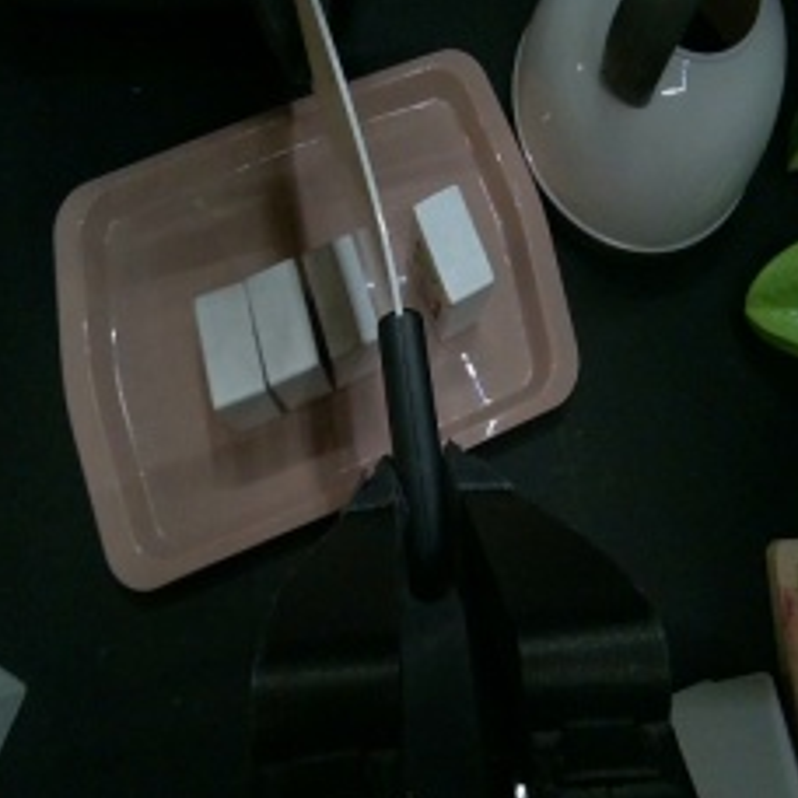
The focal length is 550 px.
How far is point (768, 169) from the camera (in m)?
0.304
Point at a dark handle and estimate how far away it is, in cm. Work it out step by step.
Location: (649, 43)
Endpoints: (618, 11), (677, 41)
Size in the image = √((677 - 618)² + (41 - 11)²) = 66 px
Physical size ≈ 2.4 cm
Distance = focal length × physical size / size in the image = 550 × 2.4 / 66 = 20.0 cm
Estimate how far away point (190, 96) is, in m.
0.297
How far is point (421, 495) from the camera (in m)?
0.119
